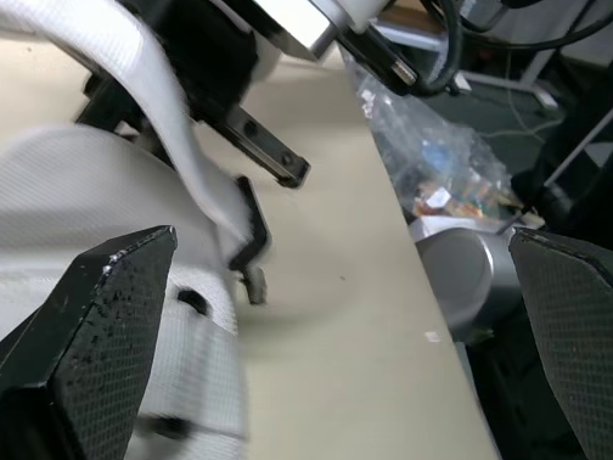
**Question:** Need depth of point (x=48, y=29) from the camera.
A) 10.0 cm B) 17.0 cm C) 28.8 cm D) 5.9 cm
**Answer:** A

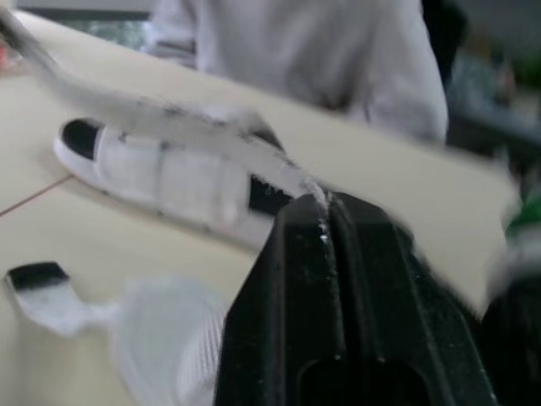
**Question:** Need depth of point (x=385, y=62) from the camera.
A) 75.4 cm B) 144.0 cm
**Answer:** A

